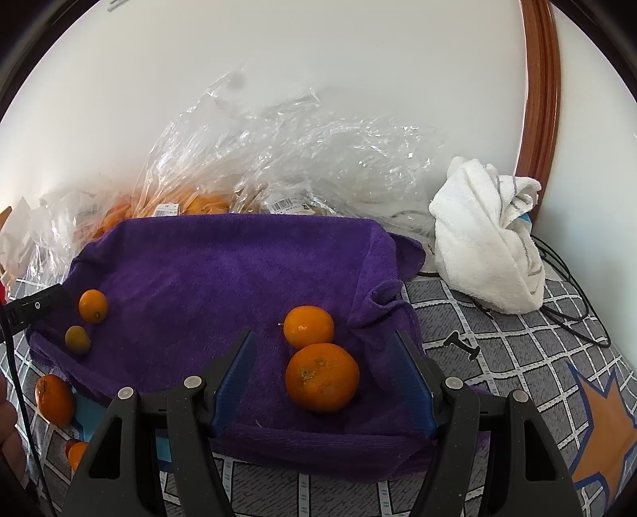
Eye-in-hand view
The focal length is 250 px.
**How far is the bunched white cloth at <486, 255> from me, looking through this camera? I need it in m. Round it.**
Its depth is about 0.18 m.

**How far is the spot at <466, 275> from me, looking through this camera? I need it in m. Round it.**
Its depth is about 0.19 m.

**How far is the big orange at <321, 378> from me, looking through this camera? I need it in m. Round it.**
Its depth is about 0.12 m.

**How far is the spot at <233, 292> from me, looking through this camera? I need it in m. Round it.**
Its depth is about 0.20 m.

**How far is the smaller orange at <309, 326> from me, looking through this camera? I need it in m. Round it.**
Its depth is about 0.15 m.

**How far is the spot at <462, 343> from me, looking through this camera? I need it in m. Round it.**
Its depth is about 0.16 m.

